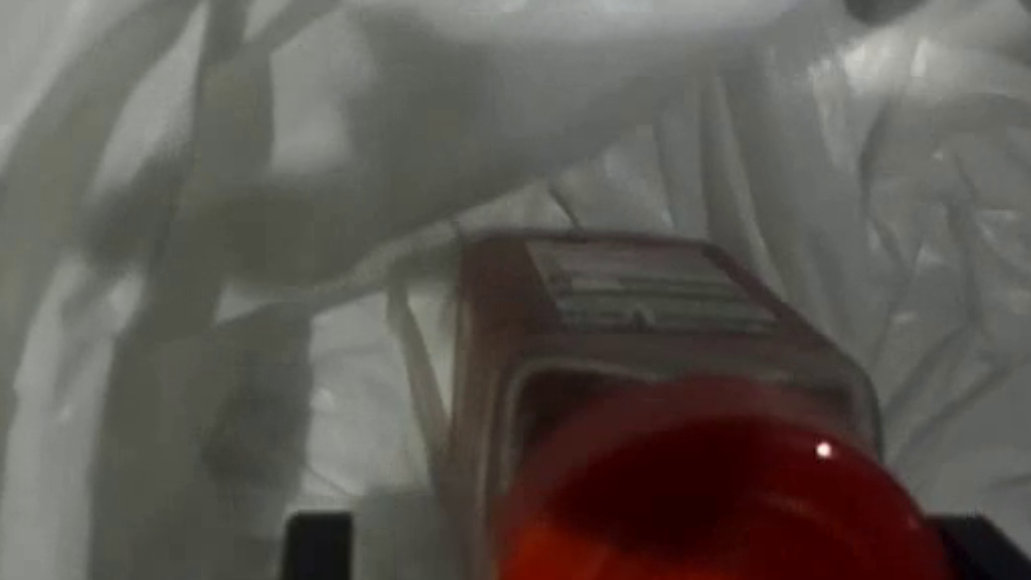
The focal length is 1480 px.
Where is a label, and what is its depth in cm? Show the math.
Location: (627, 288)
Edges: (545, 284), (746, 290)
Apparent size = sqrt((746 - 545)^2 + (290 - 284)^2) = 201 px
Physical size ≈ 2.6 cm
Depth = focal length * physical size / apparent size = 1480 * 2.6 / 201 = 19.1 cm
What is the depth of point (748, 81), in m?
0.226
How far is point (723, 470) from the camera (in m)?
0.134
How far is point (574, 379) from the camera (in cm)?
16.0
